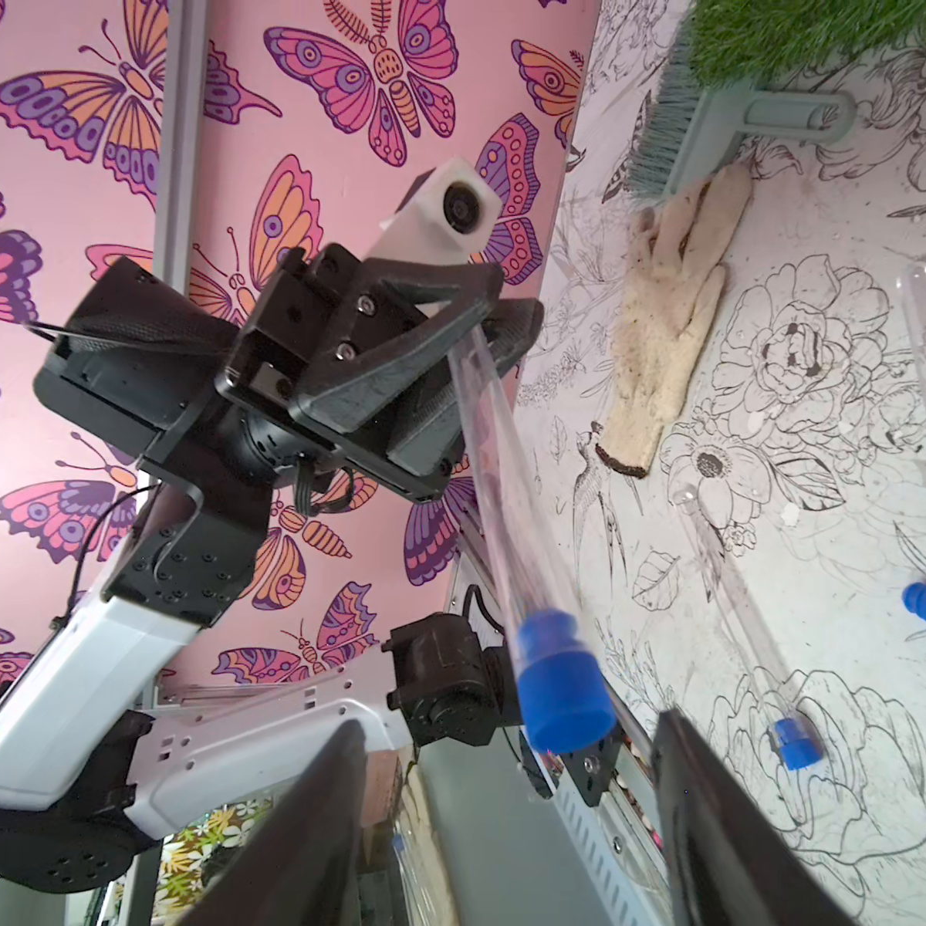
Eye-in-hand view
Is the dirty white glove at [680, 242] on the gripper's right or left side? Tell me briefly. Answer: The dirty white glove? right.
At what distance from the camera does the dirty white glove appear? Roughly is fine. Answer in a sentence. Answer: I'd estimate 370 millimetres.
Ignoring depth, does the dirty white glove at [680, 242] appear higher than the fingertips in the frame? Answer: Yes.
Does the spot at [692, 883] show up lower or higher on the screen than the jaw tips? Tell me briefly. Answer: In the picture, the spot at [692, 883] appears lower than the jaw tips.
